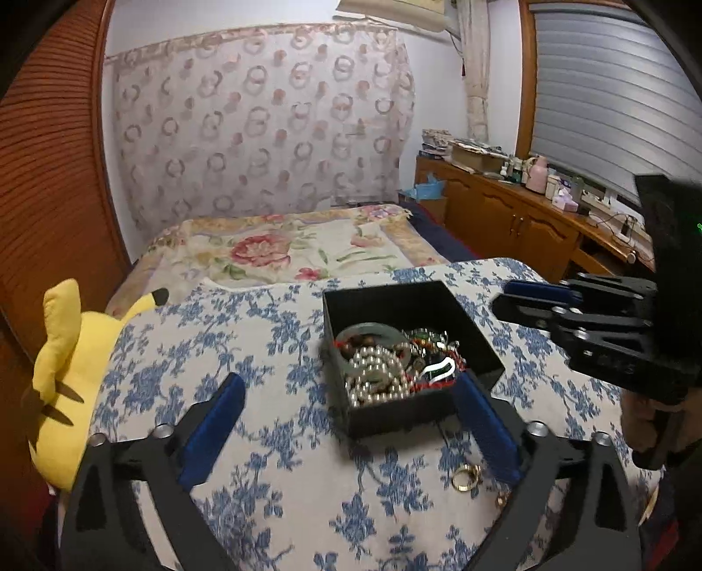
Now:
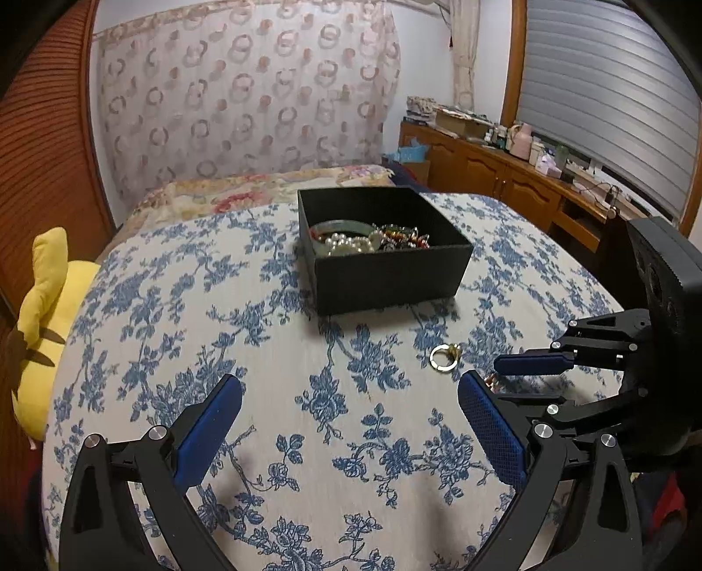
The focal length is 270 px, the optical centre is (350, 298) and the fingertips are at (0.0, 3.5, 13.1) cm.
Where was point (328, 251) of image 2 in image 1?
[357, 376]
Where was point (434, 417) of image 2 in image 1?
[451, 533]
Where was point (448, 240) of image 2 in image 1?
[478, 355]
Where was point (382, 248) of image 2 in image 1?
[412, 363]
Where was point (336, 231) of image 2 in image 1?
[363, 336]
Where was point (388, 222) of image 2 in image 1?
[417, 325]
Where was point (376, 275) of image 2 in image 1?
[405, 406]
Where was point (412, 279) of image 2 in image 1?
[440, 406]
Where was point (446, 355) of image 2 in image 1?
[467, 474]
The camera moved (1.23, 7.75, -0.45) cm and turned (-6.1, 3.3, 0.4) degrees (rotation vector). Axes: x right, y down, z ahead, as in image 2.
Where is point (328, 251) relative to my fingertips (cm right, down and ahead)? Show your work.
Same point in image 1: (357, 376)
Lens distortion: small
With the camera's turn undone = (357, 376) rotated by (6.1, -3.3, -0.4) degrees = (342, 346)
Parallax in y = 346 − 251 = 95 px
Pixels from centre = 346 − 298 = 48 px
Depth = (focal length × move down − pixels from centre × move ahead) / parallax = (270 × 7.75 − 48 × (-0.45)) / 95 = (2092.5 − (-21.6)) / 95 = 2114.1 / 95 = 22.3 cm
Right of the camera = (x − centre x) × depth / focal length = (328 − 350) × 22.3 / 270 = -1.8 cm
Down from the camera = (y − centre y) × depth / focal length = (251 − 298) × 22.3 / 270 = -3.9 cm
Offset = (right, down, depth) − fingertips = (-1.8, -3.9, 22.3) − (0.0, 3.5, 13.1) = (-1.8, -7.4, 9.2) cm
Between the fingers? no
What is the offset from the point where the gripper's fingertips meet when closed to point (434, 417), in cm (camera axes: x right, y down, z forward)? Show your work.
Same point in image 1: (451, 533)
Lens distortion: too large to triangulate
Depth by eye ≈ 15.4 cm
Right of the camera ≈ 5.3 cm
Down from the camera ≈ 7.5 cm
Offset = (right, down, depth) − fingertips = (5.3, 7.5, 15.4) − (0.0, 3.5, 13.1) = (5.3, 4.0, 2.3) cm
Between the fingers? no
